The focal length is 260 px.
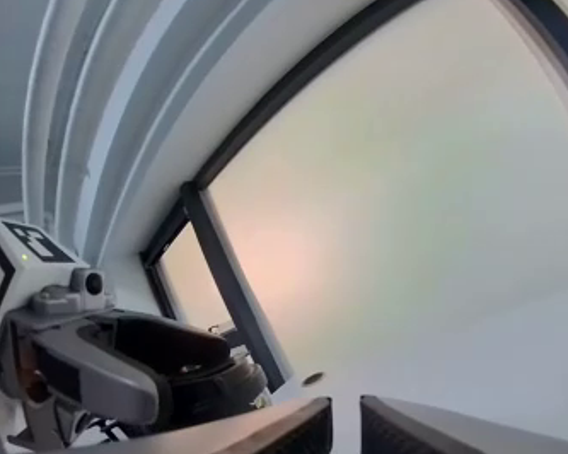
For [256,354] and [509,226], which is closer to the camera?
[509,226]

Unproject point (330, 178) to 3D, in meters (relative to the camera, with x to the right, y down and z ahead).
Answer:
(0.188, -0.207, 1.082)

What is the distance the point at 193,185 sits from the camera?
1.662 metres

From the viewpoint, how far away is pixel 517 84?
0.603 m

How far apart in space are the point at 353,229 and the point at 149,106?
3.735 feet

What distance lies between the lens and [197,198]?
5.364 ft

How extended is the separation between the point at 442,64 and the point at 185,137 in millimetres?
1161

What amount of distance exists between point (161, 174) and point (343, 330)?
1.294m

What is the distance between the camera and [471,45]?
687mm

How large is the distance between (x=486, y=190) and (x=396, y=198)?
320 millimetres

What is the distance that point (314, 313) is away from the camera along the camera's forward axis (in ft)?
3.861

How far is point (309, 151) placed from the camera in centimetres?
114.0

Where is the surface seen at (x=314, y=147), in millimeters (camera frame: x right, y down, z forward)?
(126, -347, 1122)

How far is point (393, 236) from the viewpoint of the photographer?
91.5cm

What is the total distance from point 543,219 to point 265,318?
1359mm

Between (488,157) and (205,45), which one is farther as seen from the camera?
(205,45)

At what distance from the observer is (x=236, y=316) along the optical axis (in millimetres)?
1436

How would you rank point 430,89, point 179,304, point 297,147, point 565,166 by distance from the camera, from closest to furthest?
point 565,166, point 430,89, point 297,147, point 179,304

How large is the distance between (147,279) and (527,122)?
2.633 metres

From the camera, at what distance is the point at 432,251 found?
0.817m

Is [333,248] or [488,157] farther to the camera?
[333,248]

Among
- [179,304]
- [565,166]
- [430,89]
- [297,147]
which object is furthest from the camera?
[179,304]

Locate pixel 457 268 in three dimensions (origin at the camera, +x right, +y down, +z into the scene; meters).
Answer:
(0.598, 0.130, 0.757)
